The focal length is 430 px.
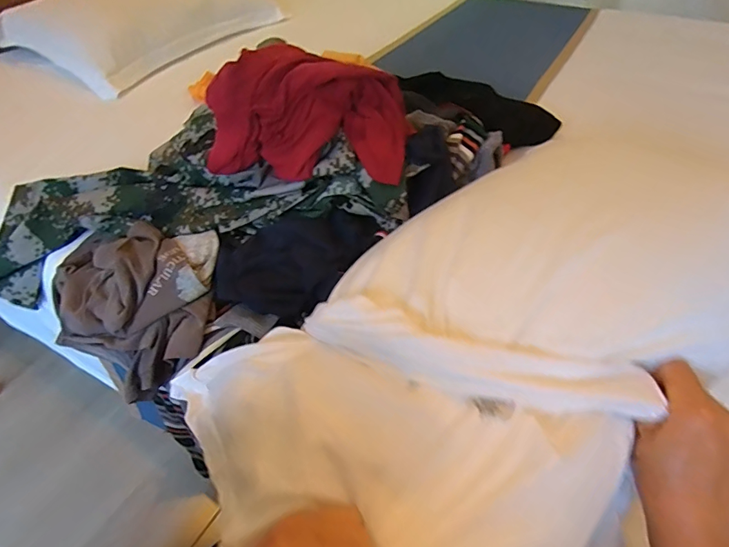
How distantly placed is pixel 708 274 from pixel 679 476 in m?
0.20

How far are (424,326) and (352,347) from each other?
0.06 meters

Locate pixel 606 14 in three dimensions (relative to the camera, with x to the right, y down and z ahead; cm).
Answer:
(78.2, -83.8, 139.3)

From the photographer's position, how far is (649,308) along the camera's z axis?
1.143 feet

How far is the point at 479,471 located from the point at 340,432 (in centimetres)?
9.7

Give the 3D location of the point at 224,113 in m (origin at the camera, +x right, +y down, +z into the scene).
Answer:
(-0.193, -0.221, 0.594)

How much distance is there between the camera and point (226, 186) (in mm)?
654

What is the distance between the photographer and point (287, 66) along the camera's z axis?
57.5cm

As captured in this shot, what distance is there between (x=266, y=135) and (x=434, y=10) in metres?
1.26

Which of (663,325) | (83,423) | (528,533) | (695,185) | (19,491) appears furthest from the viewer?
(83,423)

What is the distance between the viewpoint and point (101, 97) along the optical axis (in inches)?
43.71

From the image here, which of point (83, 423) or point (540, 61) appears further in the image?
point (540, 61)

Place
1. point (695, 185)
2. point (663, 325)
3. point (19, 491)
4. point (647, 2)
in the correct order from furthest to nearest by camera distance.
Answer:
point (647, 2) > point (19, 491) > point (695, 185) > point (663, 325)

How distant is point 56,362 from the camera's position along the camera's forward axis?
46.84 inches

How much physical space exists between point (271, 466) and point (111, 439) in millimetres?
937

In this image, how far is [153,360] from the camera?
1.806 feet

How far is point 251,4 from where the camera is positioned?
56.36 inches

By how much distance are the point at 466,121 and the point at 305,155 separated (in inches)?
11.26

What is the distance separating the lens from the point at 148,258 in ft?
1.91

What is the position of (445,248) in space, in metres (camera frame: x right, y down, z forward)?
(0.074, -0.023, 0.393)

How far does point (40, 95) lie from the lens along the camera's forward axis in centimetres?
105.7

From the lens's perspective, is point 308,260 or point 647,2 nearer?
point 308,260
